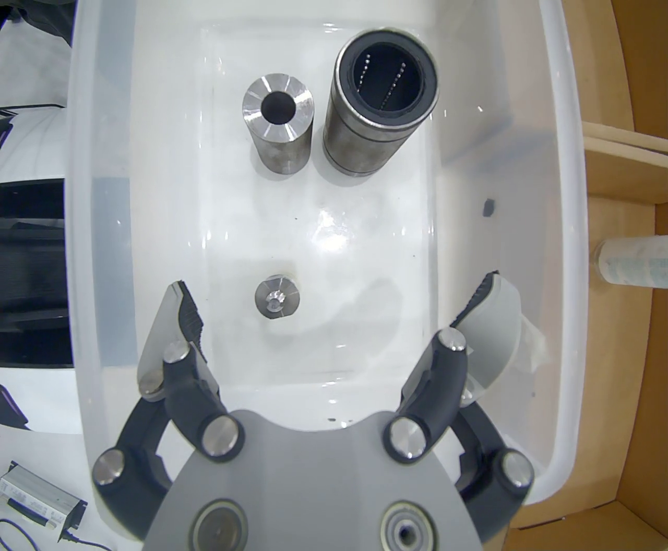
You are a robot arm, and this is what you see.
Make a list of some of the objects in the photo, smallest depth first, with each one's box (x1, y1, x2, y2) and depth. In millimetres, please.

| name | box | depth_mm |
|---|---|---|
| small metal cylinder | [324, 28, 438, 176] | 134 |
| small metal cylinder | [242, 73, 314, 174] | 134 |
| small metal cylinder | [255, 274, 300, 319] | 135 |
| white plastic bin | [66, 0, 588, 502] | 185 |

